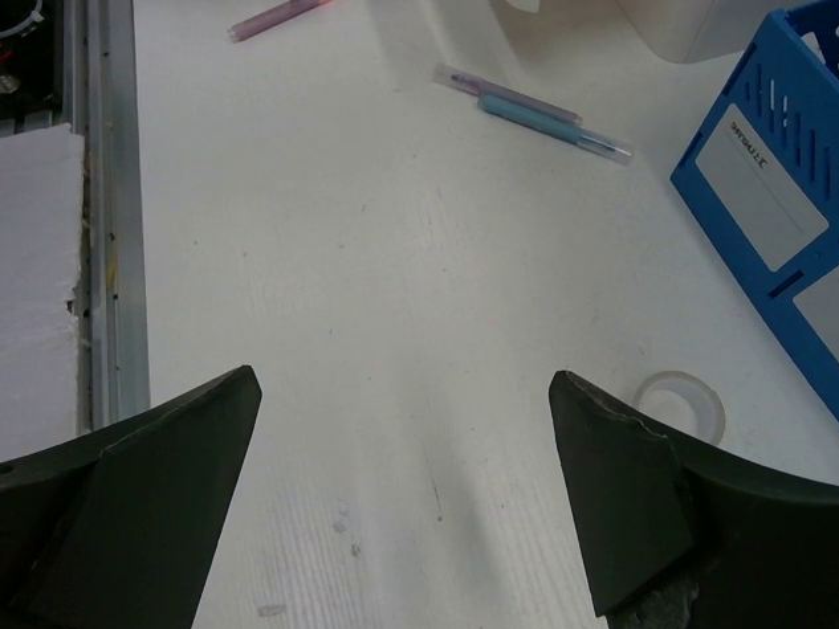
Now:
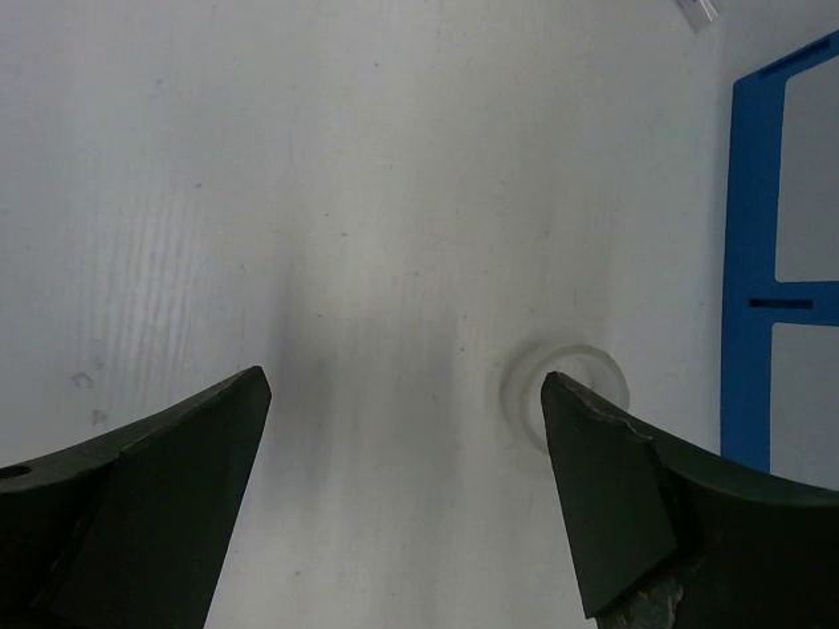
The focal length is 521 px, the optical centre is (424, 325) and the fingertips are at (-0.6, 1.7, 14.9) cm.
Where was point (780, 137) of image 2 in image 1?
[713, 190]
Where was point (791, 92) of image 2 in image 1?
[701, 164]
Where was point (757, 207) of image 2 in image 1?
[730, 235]
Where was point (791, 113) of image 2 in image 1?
[710, 175]
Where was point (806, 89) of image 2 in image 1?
[707, 160]
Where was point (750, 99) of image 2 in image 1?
[684, 181]
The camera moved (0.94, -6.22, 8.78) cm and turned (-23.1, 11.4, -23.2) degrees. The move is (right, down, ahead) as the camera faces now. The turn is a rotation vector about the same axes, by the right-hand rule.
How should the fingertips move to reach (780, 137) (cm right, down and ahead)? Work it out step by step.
Match in image 1: (713, 190)
Lens distortion: small
Without the rotation = (713, 190) rotated by (23.1, -11.4, 23.2) degrees = (695, 83)
Shift in x = 695 - 780 = -85 px
Pixels from centre = 695 - 424 = 271 px
Depth = (focal length * move right - pixels from centre * move ahead) / shift = (521 * 0.94 - 271 * 8.78) / (-85) = (489.74 - 2379.38) / (-85) = -1889.64 / (-85) = 22.2 cm
Right of the camera ≈ 15.4 cm
Down from the camera ≈ -8.2 cm
From the fingertips = (right, down, depth) - fingertips = (15.4, -8.2, 22.2) - (-0.6, 1.7, 14.9) = (16.0, -9.9, 7.3) cm
Between the fingers? no
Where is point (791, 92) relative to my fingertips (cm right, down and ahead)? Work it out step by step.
Match in image 1: (701, 164)
Lens distortion: small
Without the rotation = (701, 164) rotated by (23.1, -11.4, 23.2) degrees = (702, 49)
Shift in x = 702 - 791 = -89 px
Pixels from centre = 702 - 424 = 278 px
Depth = (focal length * move right - pixels from centre * move ahead) / shift = (521 * 0.94 - 278 * 8.78) / (-89) = (489.74 - 2440.84) / (-89) = -1951.1 / (-89) = 21.9 cm
Right of the camera ≈ 15.7 cm
Down from the camera ≈ -10.0 cm
From the fingertips = (right, down, depth) - fingertips = (15.7, -10.0, 21.9) - (-0.6, 1.7, 14.9) = (16.3, -11.7, 7.0) cm
Between the fingers? no
